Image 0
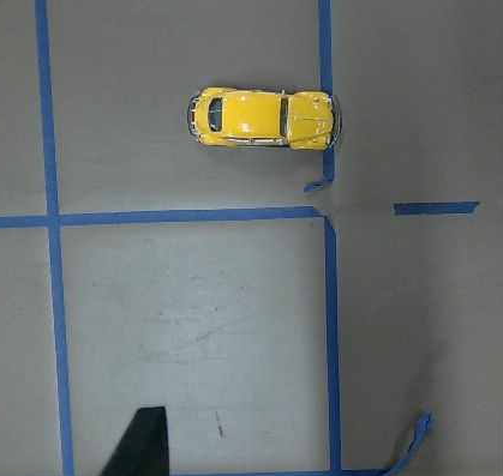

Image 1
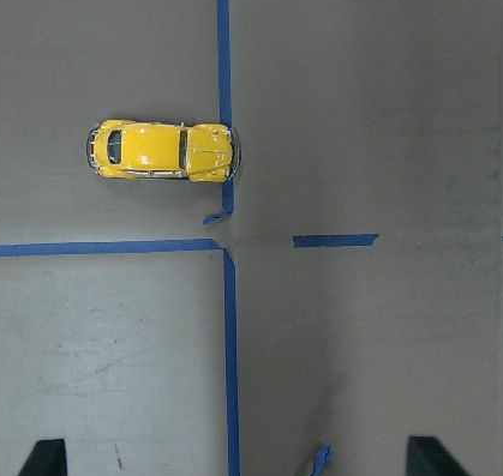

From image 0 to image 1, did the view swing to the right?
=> yes
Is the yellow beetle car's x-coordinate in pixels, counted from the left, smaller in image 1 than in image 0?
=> yes
